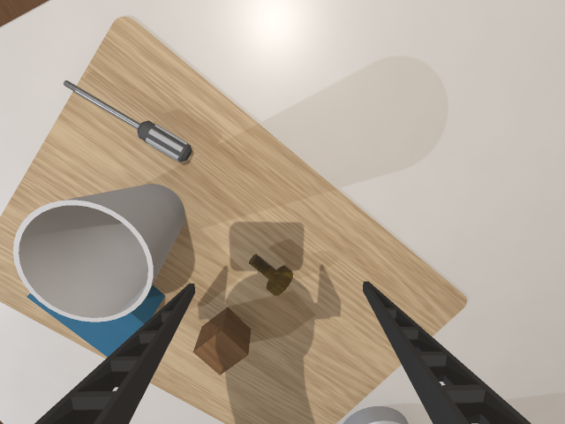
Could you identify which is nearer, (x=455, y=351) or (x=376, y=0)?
(x=376, y=0)

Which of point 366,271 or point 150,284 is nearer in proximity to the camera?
point 150,284

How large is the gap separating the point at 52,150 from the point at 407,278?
35.9cm

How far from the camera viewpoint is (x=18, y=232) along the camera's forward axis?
161mm

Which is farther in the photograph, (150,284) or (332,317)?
(332,317)

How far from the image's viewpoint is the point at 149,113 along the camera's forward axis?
0.246m

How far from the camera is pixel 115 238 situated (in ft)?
0.800

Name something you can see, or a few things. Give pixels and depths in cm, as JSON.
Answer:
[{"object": "block", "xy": [223, 341], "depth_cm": 27.0}, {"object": "cup", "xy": [98, 250], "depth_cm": 22.4}, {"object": "screwdriver", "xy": [145, 129], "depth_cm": 23.3}, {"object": "bolt", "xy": [275, 276], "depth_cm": 27.3}]

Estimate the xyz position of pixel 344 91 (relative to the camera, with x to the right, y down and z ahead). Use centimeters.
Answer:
(5.4, -10.4, 24.8)

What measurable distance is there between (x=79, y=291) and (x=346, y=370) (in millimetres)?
286

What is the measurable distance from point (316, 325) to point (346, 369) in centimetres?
7.2

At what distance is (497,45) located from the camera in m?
0.242

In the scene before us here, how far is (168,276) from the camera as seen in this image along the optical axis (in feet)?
0.951

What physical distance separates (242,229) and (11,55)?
23.5cm

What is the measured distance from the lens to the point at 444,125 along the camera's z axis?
0.259 meters

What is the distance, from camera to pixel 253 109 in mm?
249

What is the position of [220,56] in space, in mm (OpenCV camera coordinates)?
(-51, -129, 236)

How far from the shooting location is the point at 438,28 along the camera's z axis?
0.237m
